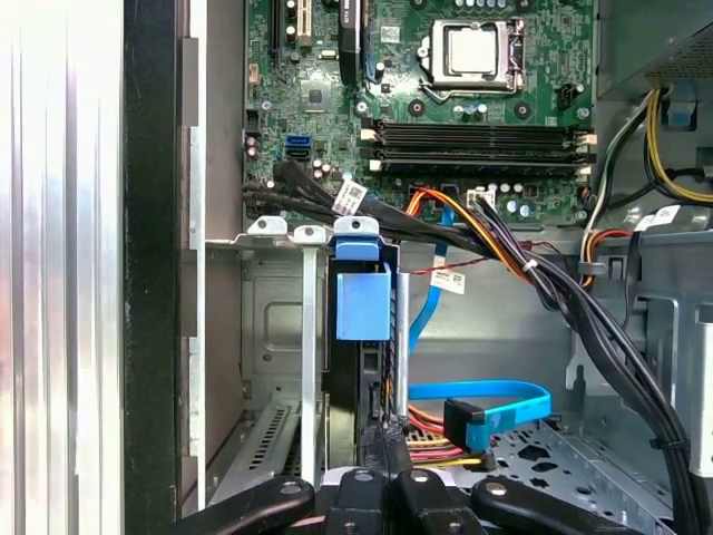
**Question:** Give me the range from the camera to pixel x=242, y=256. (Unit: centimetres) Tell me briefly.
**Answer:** 31.8 cm from the camera.

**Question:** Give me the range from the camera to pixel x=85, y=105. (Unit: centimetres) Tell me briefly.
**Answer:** 32.6 cm from the camera.

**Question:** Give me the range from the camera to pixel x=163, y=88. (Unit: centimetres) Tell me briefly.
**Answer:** 15.1 cm from the camera.

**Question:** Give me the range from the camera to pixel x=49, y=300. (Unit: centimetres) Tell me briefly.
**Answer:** 32.8 cm from the camera.

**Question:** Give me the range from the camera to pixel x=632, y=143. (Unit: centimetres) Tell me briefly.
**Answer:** 31.6 cm from the camera.

